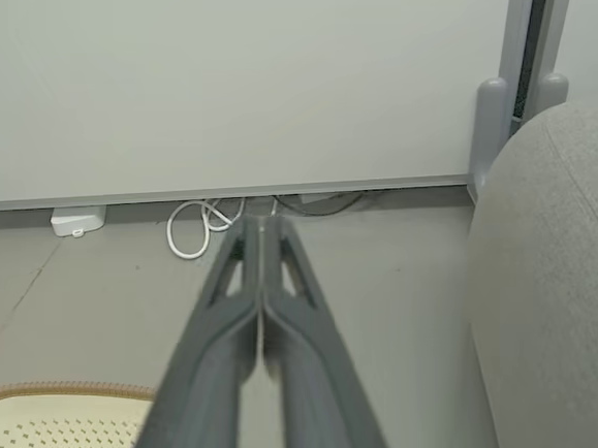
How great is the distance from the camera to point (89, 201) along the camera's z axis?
0.883 metres

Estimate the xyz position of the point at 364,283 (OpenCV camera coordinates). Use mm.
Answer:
(95, 88, 771)

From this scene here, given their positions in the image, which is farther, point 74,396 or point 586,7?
point 586,7

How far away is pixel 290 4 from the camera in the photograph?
0.657 meters

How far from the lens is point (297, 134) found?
784mm

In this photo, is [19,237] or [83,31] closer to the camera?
[83,31]

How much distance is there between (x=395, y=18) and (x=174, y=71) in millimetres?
320

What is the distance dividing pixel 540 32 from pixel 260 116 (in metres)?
0.402

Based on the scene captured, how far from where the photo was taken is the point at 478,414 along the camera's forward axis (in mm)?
600

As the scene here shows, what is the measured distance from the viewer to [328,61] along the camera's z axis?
70.7 centimetres

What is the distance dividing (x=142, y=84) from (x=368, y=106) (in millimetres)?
340

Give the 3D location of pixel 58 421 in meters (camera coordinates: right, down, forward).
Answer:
(-0.246, 0.202, 0.502)

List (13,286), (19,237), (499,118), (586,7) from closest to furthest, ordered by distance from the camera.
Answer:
(586,7) < (499,118) < (13,286) < (19,237)

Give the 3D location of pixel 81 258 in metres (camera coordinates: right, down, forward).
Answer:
(-0.386, 0.061, 0.865)

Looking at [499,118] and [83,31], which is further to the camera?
[499,118]

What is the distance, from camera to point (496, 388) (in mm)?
448

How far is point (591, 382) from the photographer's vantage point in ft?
0.954

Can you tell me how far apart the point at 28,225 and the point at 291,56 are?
0.625 metres

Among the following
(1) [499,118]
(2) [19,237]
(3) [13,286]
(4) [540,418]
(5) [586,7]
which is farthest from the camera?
(2) [19,237]

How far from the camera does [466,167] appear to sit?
0.819 metres

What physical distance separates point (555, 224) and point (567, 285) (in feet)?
0.170

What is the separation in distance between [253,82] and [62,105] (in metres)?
0.308

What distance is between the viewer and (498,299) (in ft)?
1.447
